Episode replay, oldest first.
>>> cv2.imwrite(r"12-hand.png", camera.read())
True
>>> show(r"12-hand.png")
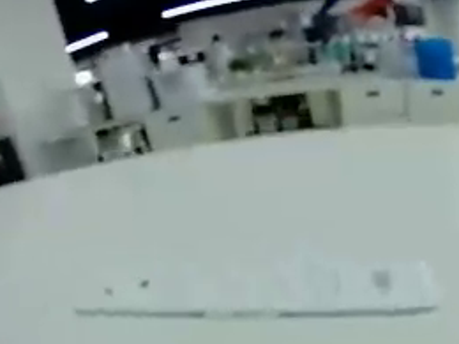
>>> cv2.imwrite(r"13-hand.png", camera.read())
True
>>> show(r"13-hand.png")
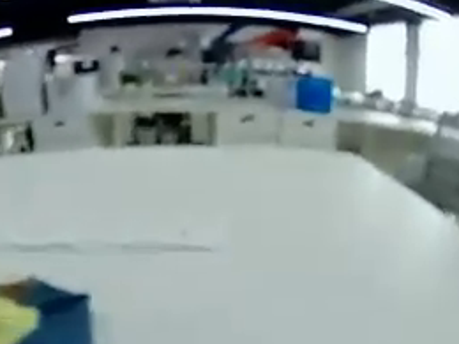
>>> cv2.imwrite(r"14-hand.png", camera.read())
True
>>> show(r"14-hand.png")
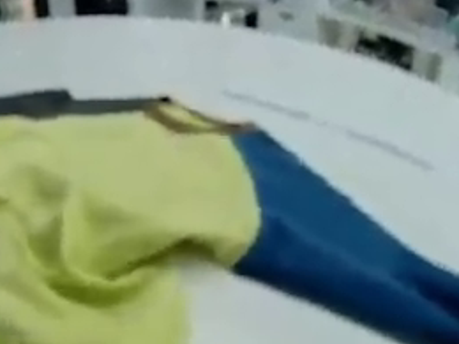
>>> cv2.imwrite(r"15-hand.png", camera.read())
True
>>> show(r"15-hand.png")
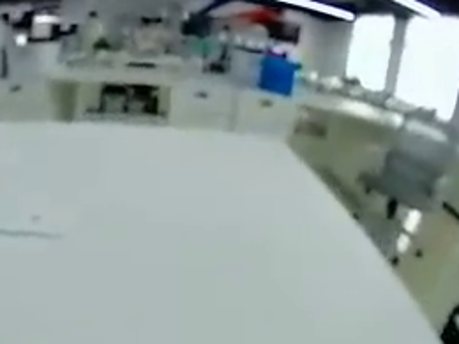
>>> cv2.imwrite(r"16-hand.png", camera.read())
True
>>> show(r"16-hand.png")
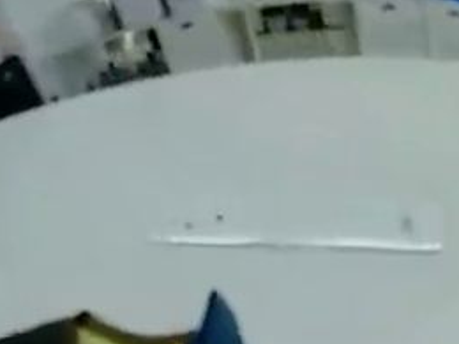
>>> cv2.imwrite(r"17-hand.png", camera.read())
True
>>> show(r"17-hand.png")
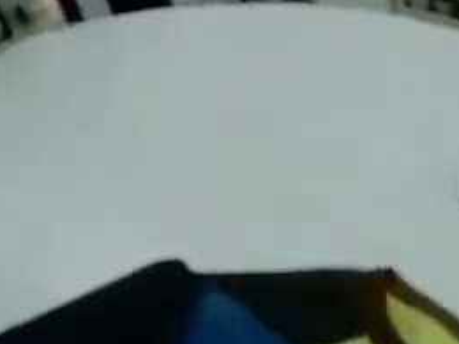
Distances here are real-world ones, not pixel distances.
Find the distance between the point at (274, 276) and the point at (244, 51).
About 459 mm apart.
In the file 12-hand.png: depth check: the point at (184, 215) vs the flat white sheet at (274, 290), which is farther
The point at (184, 215) sits farther back.
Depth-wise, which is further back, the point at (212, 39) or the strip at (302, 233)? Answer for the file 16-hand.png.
The point at (212, 39) is the farther one.
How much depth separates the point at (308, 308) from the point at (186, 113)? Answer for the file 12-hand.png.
The point at (186, 113) is farther by 1966 mm.
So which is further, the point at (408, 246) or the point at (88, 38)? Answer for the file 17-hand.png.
I'd go with the point at (88, 38).
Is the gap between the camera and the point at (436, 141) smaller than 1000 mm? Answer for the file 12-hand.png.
yes
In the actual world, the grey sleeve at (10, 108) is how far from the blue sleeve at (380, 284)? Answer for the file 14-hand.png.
They're about 433 mm apart.
